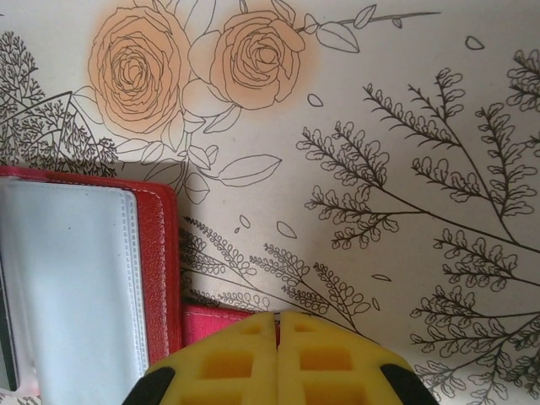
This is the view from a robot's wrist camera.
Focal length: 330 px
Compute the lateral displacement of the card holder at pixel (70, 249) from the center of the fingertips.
My estimate is 0.069 metres left.
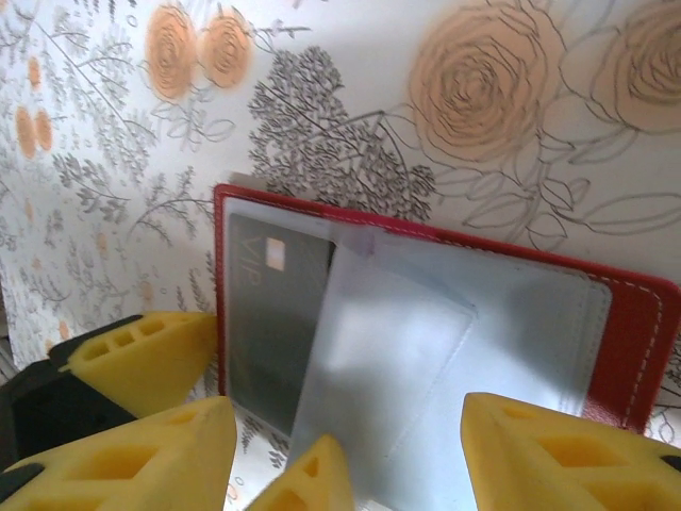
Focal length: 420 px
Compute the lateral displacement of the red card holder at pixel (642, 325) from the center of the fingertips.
My estimate is 0.065 metres right.
